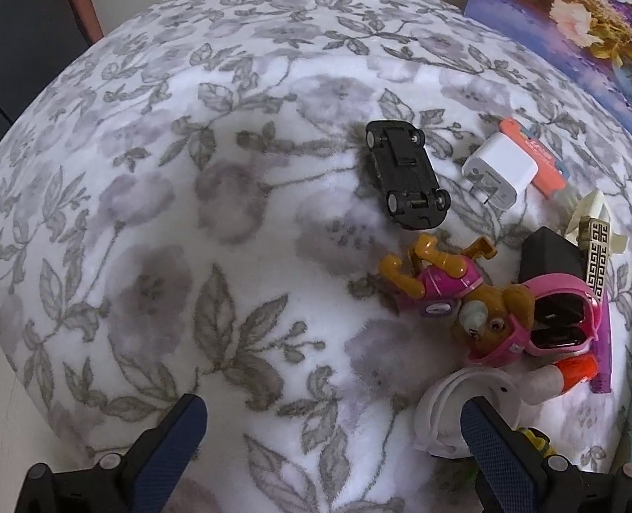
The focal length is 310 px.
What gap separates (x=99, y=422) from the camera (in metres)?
0.130

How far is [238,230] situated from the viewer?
17.3cm

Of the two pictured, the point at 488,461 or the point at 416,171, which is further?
the point at 416,171

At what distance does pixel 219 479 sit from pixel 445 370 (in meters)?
0.135

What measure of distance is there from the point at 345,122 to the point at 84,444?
0.919ft

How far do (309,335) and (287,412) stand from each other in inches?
1.62

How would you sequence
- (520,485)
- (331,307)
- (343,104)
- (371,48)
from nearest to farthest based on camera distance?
1. (520,485)
2. (331,307)
3. (343,104)
4. (371,48)

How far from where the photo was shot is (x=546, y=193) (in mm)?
183

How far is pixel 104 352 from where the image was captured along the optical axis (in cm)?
14.7

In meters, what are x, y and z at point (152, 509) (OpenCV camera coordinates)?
(-0.047, 0.065, 0.053)

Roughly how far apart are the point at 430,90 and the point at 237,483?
0.316m

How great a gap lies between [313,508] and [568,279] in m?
0.181

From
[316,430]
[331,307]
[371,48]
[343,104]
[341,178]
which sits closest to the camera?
[316,430]

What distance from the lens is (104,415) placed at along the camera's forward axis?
0.434 feet

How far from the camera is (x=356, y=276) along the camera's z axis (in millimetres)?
163

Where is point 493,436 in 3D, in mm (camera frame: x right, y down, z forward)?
(55, 53, 70)

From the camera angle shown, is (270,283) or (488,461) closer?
(488,461)

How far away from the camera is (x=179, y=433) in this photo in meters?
0.078

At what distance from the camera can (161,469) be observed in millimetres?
63

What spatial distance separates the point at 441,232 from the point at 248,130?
0.147 meters

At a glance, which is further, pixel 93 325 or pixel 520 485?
pixel 93 325

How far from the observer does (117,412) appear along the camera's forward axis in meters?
0.133

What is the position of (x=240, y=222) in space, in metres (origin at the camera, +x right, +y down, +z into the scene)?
(-0.044, -0.021, 0.175)
